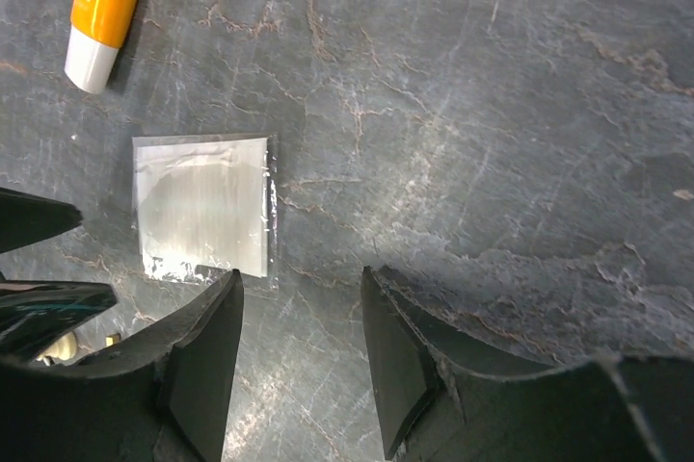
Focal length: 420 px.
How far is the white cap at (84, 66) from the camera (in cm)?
22.8
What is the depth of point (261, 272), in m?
0.182
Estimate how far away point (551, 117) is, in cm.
11.7
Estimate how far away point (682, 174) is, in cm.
10.2
